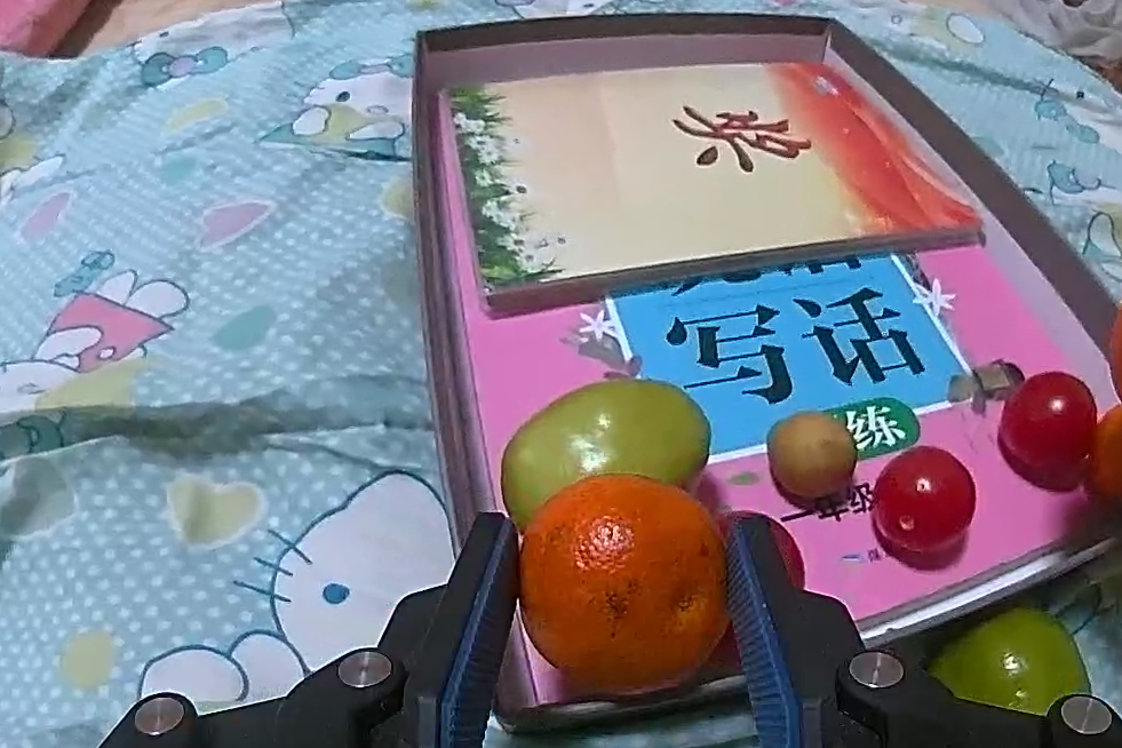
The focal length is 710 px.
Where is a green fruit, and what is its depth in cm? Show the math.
Location: (604, 442)
Opposite edges: (501, 469), (706, 417)
Size in the image = √((706 − 501)² + (469 − 417)²) = 211 px
Real size ≈ 4.9 cm
Distance from the camera = focal length × real size / size in the image = 710 × 4.9 / 211 = 16.5 cm
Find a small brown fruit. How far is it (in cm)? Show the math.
Location: (812, 453)
Opposite edges: (770, 473), (854, 445)
Size in the image = √((854 − 770)² + (473 − 445)²) = 89 px
Real size ≈ 2.4 cm
Distance from the camera = focal length × real size / size in the image = 710 × 2.4 / 89 = 19.1 cm
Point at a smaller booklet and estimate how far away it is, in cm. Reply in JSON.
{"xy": [701, 178], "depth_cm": 26.6}
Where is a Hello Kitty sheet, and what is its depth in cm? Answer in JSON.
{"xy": [72, 316], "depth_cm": 19.8}
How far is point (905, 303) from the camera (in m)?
0.24
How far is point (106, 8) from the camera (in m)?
0.43
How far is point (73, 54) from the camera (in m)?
0.37
